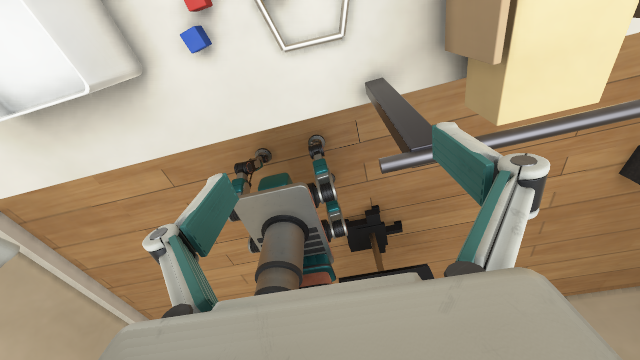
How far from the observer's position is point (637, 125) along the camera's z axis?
1.346m

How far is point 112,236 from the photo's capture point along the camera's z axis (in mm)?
1803

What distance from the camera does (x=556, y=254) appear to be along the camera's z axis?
6.522ft

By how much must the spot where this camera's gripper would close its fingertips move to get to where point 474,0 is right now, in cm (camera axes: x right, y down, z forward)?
(19.3, -21.9, 13.7)

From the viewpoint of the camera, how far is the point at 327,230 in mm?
1097

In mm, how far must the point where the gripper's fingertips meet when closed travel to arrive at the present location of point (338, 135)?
1215

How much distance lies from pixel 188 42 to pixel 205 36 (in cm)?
3.0

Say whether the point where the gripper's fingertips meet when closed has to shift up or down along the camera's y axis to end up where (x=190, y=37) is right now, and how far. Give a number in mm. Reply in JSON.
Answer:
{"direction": "up", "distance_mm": 216}

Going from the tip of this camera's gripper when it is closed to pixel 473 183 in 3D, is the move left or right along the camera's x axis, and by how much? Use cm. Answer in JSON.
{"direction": "right", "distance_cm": 7.1}

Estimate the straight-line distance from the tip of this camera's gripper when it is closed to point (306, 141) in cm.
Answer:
122.6

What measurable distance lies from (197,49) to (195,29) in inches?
1.11

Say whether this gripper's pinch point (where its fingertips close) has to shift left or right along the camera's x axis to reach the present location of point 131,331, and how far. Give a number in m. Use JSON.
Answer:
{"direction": "left", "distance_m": 0.049}

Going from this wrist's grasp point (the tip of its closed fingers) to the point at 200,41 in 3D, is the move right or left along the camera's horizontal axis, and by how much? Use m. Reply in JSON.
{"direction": "left", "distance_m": 0.196}

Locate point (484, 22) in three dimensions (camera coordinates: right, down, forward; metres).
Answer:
(0.204, -0.195, 0.299)

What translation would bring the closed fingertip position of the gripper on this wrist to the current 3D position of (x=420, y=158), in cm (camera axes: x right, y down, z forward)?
(9.1, -1.0, 5.8)

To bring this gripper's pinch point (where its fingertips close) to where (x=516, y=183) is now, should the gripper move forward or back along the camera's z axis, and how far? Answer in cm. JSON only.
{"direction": "back", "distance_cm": 7.5}

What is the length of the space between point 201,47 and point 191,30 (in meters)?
0.025

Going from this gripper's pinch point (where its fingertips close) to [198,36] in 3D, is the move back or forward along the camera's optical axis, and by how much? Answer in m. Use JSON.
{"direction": "forward", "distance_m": 0.211}

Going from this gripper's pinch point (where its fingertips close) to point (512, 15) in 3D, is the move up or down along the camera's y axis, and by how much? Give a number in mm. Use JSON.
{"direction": "up", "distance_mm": 189}

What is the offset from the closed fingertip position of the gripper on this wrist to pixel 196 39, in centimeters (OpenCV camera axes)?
(-20.2, -21.3, 21.3)
